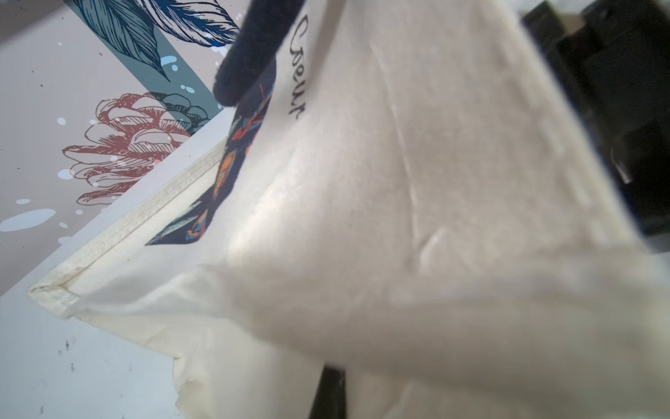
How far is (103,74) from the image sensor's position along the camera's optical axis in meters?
0.443

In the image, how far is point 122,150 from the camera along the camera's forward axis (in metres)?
0.498

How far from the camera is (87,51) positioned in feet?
1.383

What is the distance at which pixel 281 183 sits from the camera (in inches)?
5.40

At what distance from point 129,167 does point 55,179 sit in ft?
0.338

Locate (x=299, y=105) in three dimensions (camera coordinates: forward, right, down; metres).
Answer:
(0.125, -0.017, -0.047)

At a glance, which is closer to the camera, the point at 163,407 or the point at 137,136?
the point at 163,407

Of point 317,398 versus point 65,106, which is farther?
point 65,106

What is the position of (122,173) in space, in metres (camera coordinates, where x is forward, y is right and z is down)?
(0.512, -0.409, -0.066)

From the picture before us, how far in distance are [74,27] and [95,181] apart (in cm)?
23.3

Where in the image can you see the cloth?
[414, 220]

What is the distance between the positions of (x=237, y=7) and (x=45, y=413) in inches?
25.33

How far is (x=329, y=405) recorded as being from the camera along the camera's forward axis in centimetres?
6.5

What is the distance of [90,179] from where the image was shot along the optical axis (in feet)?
1.593

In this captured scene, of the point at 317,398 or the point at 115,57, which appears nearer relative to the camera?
the point at 317,398

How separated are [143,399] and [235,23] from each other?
59.9 centimetres

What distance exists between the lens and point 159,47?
0.474 meters

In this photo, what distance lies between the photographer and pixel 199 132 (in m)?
0.523
